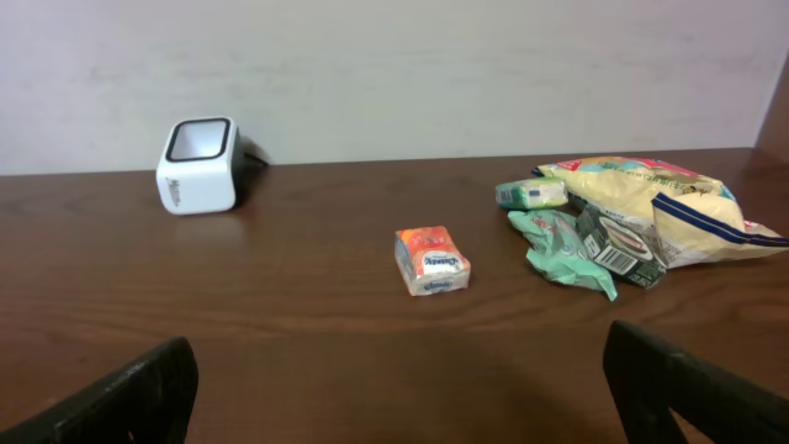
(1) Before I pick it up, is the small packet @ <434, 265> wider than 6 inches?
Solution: no
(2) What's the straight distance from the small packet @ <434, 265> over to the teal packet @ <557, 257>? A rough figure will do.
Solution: 5 inches
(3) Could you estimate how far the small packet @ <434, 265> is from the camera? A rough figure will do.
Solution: 14 inches
